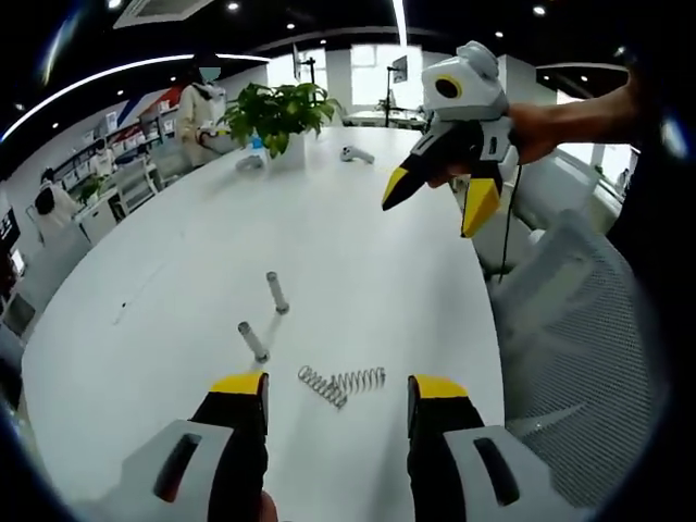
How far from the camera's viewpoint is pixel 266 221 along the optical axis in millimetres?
450

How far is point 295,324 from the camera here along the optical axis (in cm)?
26.0

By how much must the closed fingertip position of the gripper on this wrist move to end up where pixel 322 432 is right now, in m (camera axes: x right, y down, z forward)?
(-0.021, 0.085, 0.052)

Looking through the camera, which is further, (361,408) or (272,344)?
(272,344)

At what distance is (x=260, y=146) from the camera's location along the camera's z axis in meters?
1.154

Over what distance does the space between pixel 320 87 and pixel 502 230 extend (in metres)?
0.990

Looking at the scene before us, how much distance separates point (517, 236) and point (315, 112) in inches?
40.06

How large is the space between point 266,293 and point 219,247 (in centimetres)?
17.6

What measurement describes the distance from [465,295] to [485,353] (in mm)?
90

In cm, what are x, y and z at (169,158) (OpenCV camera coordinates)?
(-188.5, -122.7, 175.5)

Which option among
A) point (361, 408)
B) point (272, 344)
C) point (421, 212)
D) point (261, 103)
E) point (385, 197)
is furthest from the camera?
point (261, 103)

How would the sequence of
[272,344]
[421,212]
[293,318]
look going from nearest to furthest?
[272,344], [293,318], [421,212]

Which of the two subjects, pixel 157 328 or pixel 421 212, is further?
pixel 421 212

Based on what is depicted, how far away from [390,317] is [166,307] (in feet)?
1.091

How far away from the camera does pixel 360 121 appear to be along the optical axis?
9.301 ft

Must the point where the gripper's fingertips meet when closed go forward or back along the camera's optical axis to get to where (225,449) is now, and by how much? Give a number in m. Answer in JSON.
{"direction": "back", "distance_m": 0.069}

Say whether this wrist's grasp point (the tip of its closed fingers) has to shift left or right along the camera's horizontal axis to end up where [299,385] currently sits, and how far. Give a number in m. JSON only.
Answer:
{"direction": "left", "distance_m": 0.045}

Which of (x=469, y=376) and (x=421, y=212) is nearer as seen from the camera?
(x=469, y=376)

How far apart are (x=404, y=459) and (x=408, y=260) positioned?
10.48 inches

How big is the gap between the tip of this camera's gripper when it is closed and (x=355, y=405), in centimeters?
9.8

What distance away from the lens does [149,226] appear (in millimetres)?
517

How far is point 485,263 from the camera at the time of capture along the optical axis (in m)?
0.737

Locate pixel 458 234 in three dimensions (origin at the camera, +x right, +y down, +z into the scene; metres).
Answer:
(0.217, -0.068, 0.387)

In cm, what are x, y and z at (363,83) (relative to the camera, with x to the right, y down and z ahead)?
(48.9, -421.3, 388.7)

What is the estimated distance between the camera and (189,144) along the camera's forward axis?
1108 millimetres

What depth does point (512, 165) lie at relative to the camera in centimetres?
13.3

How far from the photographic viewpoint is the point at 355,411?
18.2cm
